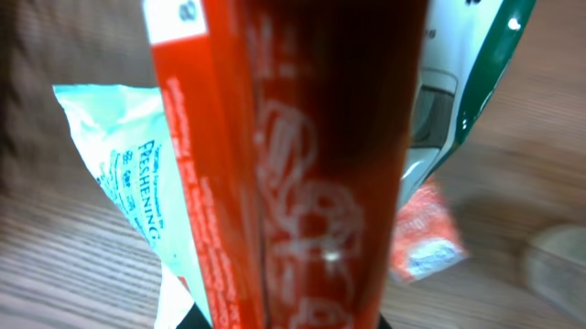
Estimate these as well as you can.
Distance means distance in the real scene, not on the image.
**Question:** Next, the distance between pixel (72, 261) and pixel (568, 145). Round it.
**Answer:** Looks like 0.41 meters.

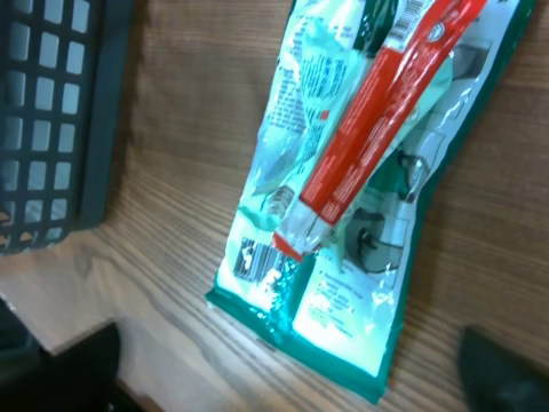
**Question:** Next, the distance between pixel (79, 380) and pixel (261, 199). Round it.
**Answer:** Looks like 0.15 meters.

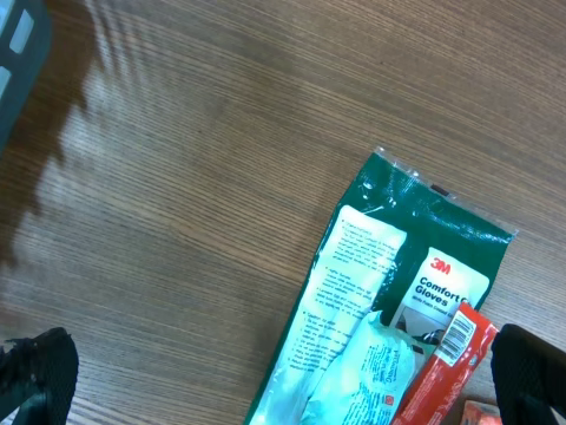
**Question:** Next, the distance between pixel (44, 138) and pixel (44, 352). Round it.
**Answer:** Looks like 0.21 meters.

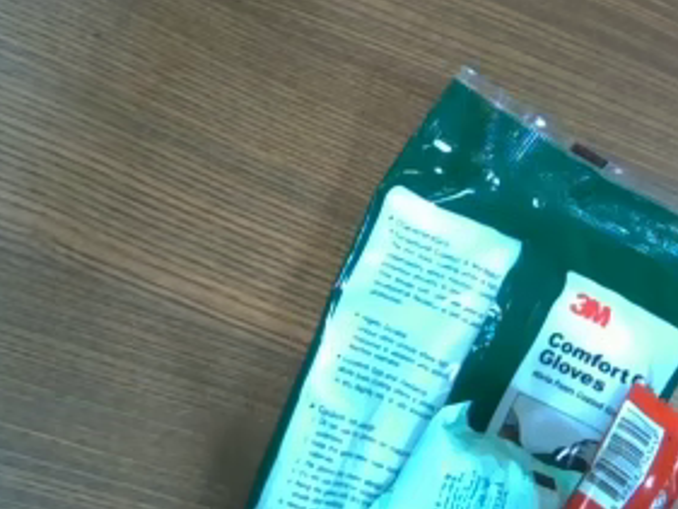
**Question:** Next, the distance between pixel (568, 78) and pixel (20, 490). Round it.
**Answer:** Looks like 0.24 meters.

